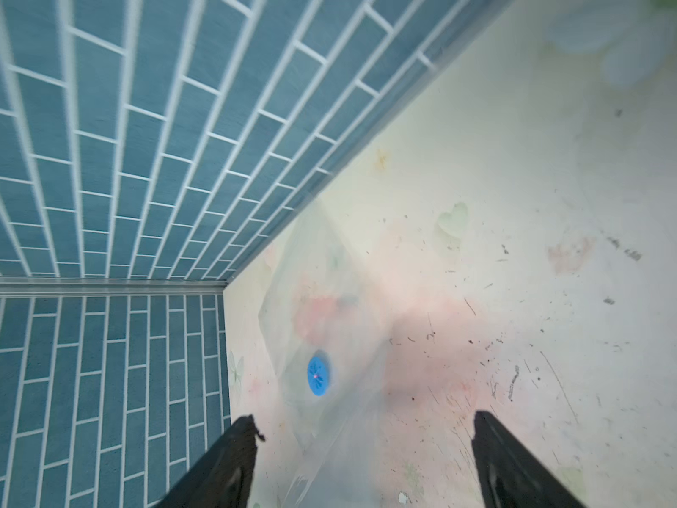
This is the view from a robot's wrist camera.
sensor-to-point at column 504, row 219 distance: 0.246 m
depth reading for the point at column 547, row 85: 0.228 m
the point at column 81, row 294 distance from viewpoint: 0.696 m
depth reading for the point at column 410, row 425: 0.305 m
